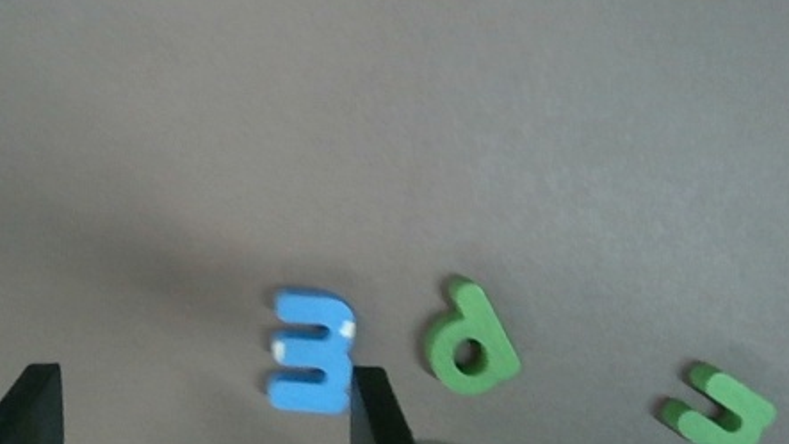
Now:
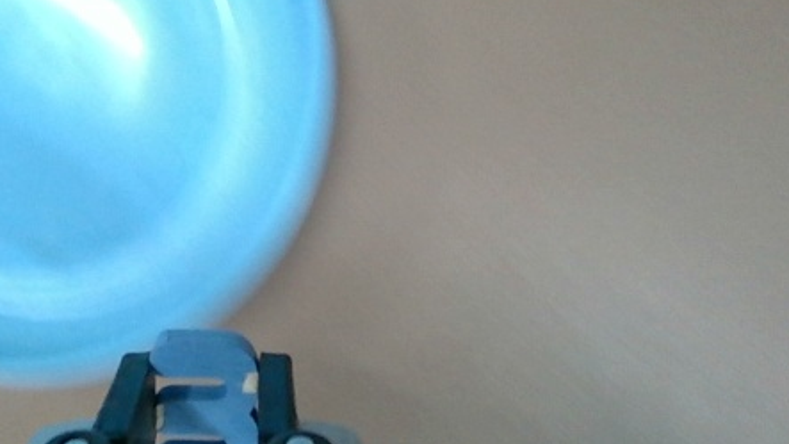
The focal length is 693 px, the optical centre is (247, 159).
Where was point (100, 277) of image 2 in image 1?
out of view
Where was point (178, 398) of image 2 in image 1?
moved
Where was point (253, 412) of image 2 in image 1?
on the gripper
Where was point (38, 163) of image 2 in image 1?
out of view
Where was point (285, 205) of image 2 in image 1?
out of view
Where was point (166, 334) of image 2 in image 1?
moved
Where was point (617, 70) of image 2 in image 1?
out of view
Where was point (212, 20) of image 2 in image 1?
out of view
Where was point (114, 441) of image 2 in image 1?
on the gripper
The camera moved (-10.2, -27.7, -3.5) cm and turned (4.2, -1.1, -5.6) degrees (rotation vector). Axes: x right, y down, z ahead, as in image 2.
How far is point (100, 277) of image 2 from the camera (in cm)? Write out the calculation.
Match in image 1: out of view, so can't triangulate
Estimated depth ≈ 23.8 cm
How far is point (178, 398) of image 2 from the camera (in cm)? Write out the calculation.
Match in image 1: it moved, so can't triangulate
Estimated depth ≈ 14.4 cm
